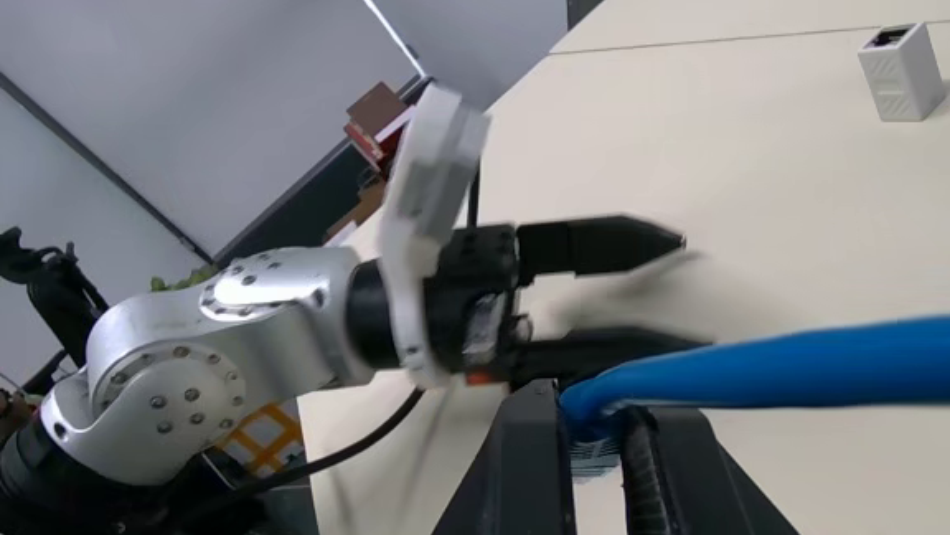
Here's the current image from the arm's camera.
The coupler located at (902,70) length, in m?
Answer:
0.046 m.
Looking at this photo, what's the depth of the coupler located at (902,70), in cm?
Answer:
28.0 cm.
